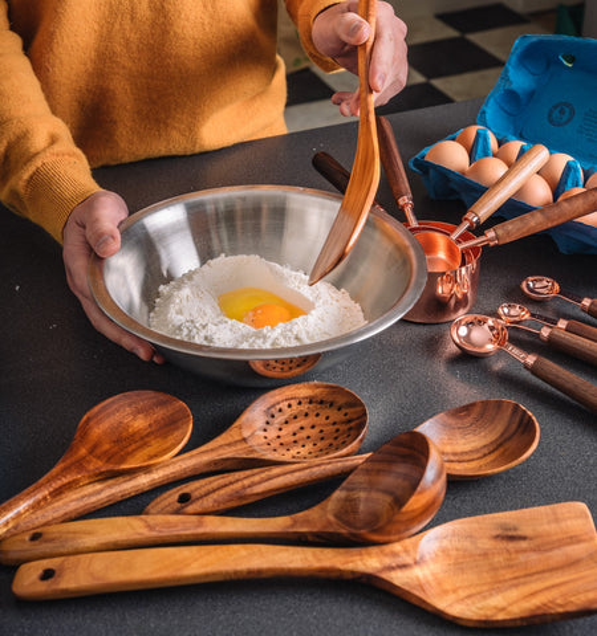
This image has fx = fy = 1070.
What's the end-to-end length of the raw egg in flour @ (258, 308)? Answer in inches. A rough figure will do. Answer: 3 inches
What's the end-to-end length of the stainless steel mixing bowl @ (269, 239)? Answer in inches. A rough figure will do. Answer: 12 inches
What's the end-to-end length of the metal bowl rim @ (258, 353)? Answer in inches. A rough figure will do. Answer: 10 inches
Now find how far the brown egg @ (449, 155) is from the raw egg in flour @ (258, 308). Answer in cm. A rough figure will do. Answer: 29 centimetres
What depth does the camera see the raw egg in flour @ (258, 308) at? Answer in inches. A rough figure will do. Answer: 36 inches
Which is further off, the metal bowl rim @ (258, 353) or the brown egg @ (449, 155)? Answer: the brown egg
